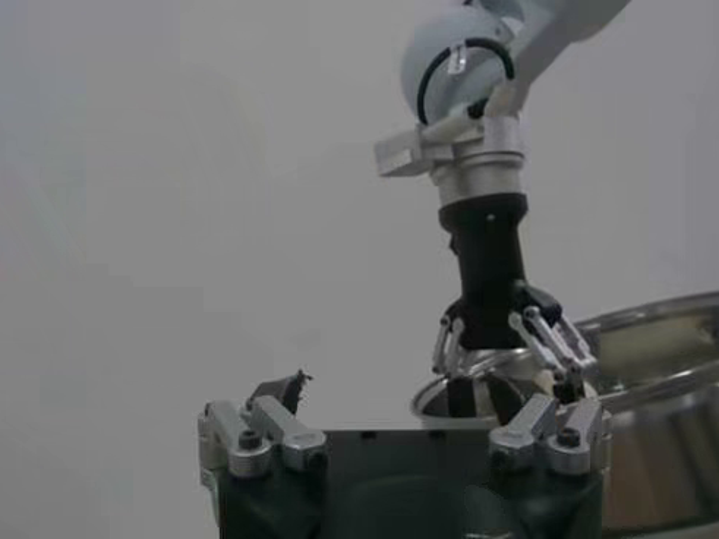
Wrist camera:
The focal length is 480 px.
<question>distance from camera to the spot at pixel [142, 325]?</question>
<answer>roughly 27.2 inches</answer>
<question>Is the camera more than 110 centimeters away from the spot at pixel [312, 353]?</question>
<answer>no</answer>
